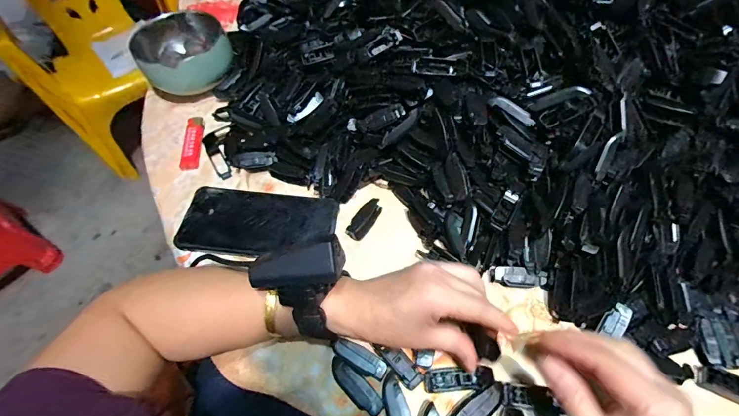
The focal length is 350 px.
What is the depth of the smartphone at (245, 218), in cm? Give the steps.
Edge pixels: (184, 217), (335, 232)
Physical span parallel to the image plane ≈ 16.3 cm
Span in the image = √((335 - 184)² + (232 - 217)²) = 152 px
Depth = focal length × physical span / span in the image = 350 × 16.3 / 152 = 37.5 cm
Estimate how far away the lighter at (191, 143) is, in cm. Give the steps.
Edge pixels: (196, 117), (188, 170)
Physical span parallel to the image plane ≈ 6.9 cm
Span in the image = √((196 - 188)² + (170 - 117)²) = 54 px
Depth = focal length × physical span / span in the image = 350 × 6.9 / 54 = 44.7 cm
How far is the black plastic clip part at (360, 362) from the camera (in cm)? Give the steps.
Edge pixels: (334, 342), (385, 374)
Physical span parallel to the image plane ≈ 5.1 cm
Span in the image = √((385 - 334)² + (374 - 342)²) = 60 px
Depth = focal length × physical span / span in the image = 350 × 5.1 / 60 = 29.7 cm
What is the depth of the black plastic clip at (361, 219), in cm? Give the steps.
Edge pixels: (379, 199), (349, 236)
Physical span parallel to the image plane ≈ 5.2 cm
Span in the image = √((379 - 349)² + (236 - 199)²) = 48 px
Depth = focal length × physical span / span in the image = 350 × 5.2 / 48 = 37.9 cm
